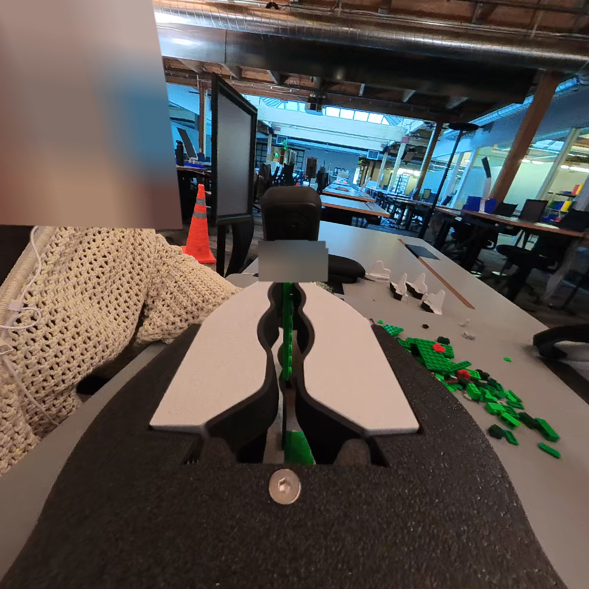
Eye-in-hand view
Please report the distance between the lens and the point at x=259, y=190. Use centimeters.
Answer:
448.9
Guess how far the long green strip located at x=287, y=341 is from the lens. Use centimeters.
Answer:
15.0
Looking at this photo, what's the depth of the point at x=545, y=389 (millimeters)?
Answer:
379
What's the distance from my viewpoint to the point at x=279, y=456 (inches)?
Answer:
8.9
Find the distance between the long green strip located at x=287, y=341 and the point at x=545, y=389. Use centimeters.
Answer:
43.1
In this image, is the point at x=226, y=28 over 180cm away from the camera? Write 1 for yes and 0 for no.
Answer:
1
